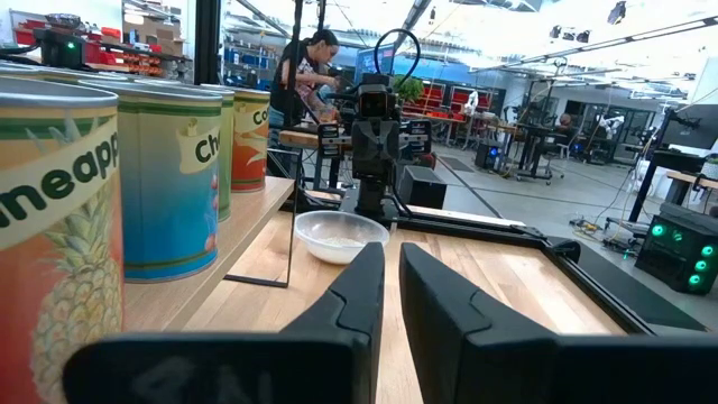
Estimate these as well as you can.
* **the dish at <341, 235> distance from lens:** 0.64 m
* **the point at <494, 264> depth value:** 0.66 m
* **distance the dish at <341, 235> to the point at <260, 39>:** 4.90 m
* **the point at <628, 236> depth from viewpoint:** 3.84 m
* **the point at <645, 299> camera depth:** 2.69 m
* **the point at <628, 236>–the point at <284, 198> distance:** 4.57 m
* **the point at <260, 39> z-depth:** 4.83 m
